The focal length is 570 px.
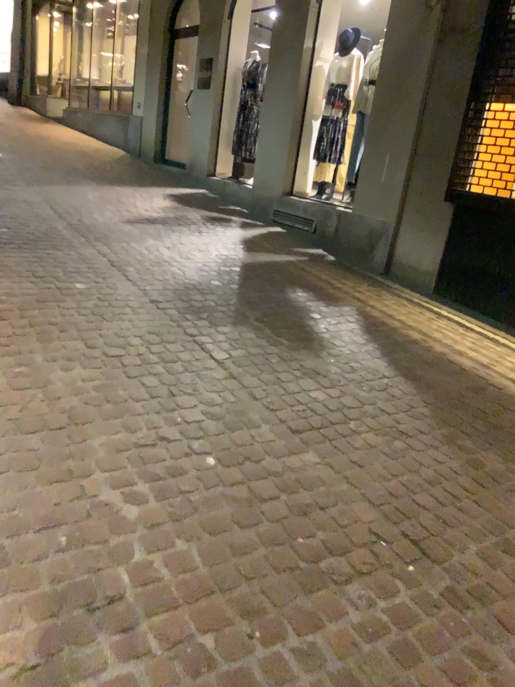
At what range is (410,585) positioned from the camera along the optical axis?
1.85 meters

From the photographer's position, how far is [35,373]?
2617mm

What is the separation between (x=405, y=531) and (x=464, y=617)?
1.21 ft

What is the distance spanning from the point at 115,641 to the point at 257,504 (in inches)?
28.9

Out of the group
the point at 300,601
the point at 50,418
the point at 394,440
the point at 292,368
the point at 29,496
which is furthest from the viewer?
the point at 292,368

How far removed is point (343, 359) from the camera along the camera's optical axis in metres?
3.47

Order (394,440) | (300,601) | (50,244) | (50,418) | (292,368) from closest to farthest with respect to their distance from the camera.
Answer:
(300,601)
(50,418)
(394,440)
(292,368)
(50,244)

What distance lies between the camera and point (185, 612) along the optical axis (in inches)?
62.2

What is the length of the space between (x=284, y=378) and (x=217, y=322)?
0.76 meters

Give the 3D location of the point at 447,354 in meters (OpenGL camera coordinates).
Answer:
(1.29, -0.12, -3.87)

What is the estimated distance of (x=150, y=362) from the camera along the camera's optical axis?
2.94 metres

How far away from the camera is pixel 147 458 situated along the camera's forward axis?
2.19 m

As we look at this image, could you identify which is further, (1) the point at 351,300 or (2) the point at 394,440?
(1) the point at 351,300

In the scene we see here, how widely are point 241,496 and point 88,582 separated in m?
0.65

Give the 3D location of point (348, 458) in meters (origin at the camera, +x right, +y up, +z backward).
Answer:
(0.40, -0.53, -2.46)

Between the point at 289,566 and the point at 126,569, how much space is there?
508 mm

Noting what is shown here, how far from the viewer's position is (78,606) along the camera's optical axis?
5.03 feet

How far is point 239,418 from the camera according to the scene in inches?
102

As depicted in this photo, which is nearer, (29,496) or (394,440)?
(29,496)

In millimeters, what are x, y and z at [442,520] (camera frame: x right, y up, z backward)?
(710, -704, -2188)

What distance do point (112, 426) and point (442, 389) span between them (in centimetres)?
194

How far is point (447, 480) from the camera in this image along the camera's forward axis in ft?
8.02

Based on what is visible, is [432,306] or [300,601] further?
[432,306]
